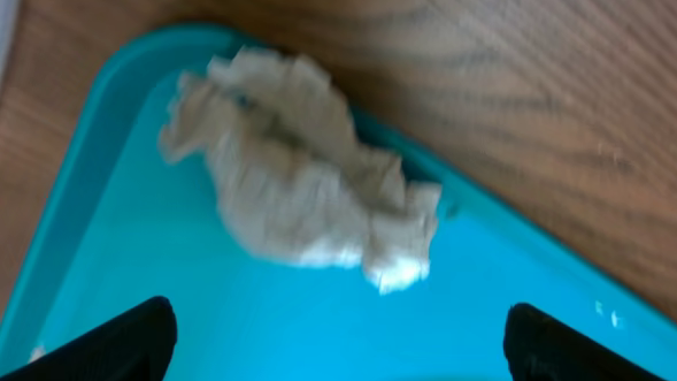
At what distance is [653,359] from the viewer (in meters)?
0.22

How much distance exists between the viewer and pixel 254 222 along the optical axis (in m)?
0.15

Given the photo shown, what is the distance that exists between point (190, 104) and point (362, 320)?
143mm

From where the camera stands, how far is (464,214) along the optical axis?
6.92 inches

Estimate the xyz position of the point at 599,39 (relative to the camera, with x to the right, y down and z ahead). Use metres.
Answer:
(0.101, -0.059, 0.142)

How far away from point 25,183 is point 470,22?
21.1 centimetres

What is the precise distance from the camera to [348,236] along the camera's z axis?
0.15 meters

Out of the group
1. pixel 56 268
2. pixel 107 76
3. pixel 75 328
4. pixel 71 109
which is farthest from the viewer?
pixel 75 328

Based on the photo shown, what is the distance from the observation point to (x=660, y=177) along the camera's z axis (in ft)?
0.55

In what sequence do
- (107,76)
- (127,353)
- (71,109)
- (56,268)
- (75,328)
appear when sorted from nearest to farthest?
(127,353)
(107,76)
(71,109)
(56,268)
(75,328)

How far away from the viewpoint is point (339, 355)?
22.2cm

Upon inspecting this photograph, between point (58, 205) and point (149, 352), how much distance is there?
4.57 inches

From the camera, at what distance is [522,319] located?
87mm

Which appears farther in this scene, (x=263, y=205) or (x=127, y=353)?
(x=263, y=205)

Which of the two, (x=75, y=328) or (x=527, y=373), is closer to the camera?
(x=527, y=373)

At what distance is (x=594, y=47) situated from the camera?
14.3 cm

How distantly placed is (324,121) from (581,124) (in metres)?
0.11

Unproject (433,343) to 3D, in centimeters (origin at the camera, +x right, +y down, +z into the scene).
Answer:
(5.6, 8.9, 21.7)

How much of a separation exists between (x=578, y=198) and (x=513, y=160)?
1.57 inches

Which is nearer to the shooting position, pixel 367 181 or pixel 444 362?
pixel 367 181

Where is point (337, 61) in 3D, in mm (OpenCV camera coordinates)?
(0, -51, 148)

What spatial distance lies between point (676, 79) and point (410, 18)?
0.11 metres

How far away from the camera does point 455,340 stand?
0.707 feet
